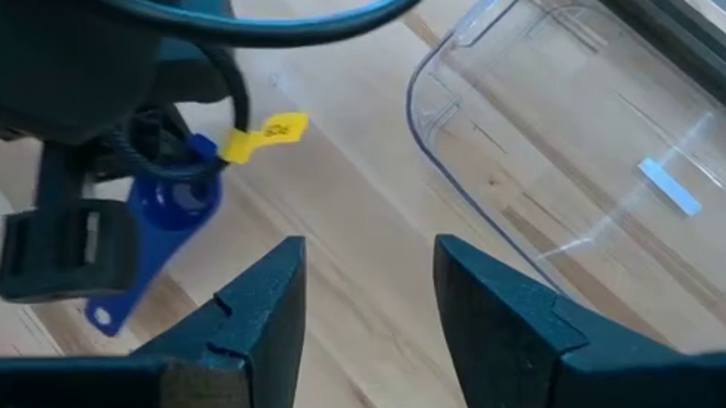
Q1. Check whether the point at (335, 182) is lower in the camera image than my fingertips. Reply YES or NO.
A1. NO

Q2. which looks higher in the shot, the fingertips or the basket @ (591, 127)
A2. the basket @ (591, 127)

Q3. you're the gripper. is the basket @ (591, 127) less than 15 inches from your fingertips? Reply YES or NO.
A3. YES

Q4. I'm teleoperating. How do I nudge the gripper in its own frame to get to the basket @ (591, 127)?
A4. 5.9 inches to the right, 0.8 inches down, 7.4 inches forward

